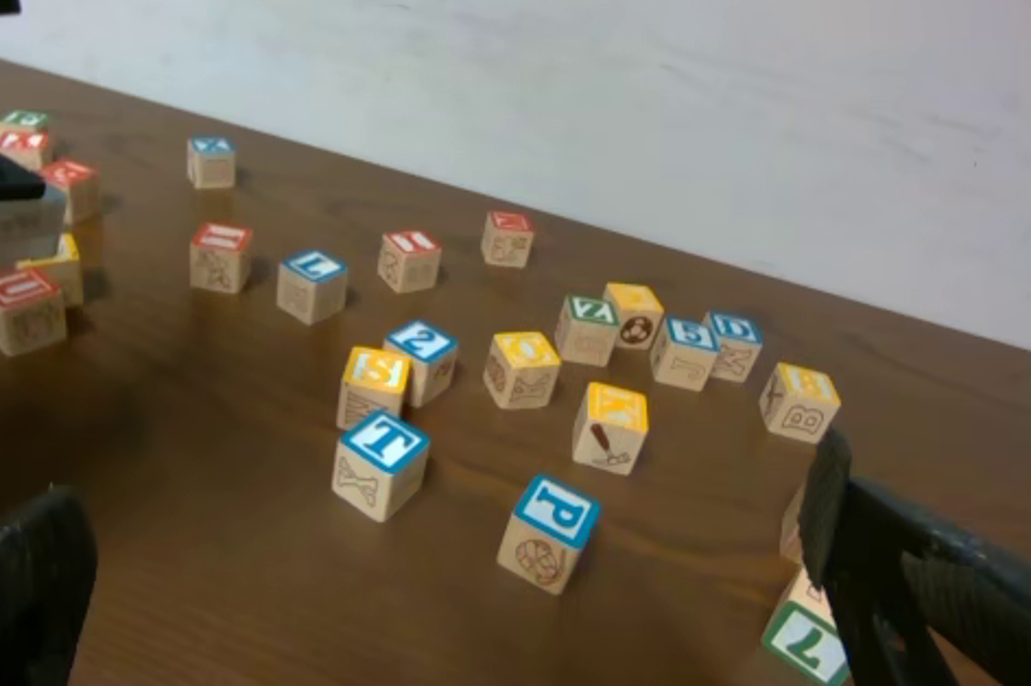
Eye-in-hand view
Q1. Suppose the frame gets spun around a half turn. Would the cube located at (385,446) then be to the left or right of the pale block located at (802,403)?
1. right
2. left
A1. 1.

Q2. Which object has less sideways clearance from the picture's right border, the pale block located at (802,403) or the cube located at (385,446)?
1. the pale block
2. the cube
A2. 1.

